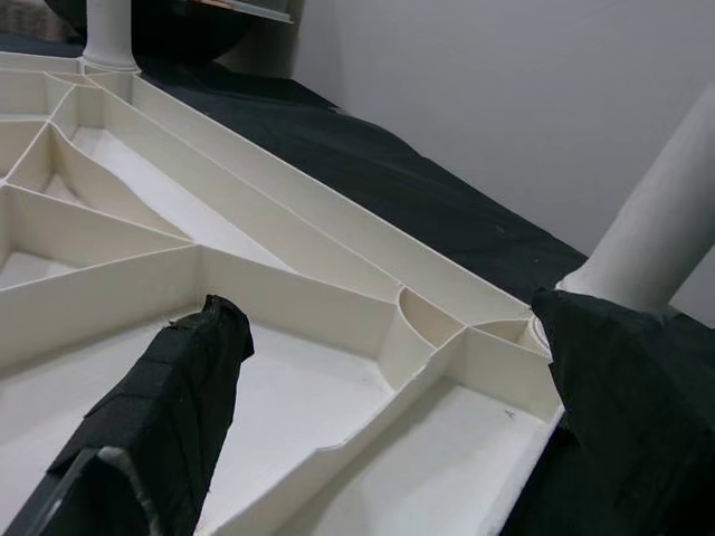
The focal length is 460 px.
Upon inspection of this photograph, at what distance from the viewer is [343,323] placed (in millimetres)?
232

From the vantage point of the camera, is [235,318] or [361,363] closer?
[235,318]

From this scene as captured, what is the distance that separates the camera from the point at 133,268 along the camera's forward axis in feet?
0.65

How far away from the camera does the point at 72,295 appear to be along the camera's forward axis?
0.595 ft

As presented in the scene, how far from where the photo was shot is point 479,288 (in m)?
0.28

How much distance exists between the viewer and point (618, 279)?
0.23m

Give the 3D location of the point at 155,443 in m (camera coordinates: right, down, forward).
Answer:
(-0.027, 0.024, 0.061)

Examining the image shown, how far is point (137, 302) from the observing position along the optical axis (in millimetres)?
204

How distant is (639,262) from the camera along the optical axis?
226mm

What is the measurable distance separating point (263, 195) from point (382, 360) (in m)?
0.14

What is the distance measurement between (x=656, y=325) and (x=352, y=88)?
80.7 cm

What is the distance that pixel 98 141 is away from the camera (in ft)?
1.22

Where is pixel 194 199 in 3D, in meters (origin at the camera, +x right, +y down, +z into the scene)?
(-0.120, -0.050, 0.332)

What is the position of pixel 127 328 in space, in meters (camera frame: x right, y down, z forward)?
(-0.103, 0.027, 0.202)

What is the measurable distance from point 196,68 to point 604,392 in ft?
2.66

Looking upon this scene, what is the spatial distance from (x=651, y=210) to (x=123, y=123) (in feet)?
1.26

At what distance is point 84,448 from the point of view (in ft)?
0.19

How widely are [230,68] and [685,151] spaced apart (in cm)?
79.8

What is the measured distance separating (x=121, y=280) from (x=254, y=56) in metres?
0.78

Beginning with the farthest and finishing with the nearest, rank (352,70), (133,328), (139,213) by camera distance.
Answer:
(352,70) → (139,213) → (133,328)

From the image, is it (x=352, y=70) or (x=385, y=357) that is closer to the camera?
(x=385, y=357)

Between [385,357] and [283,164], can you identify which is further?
[283,164]

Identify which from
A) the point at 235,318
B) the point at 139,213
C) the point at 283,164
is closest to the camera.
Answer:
the point at 235,318
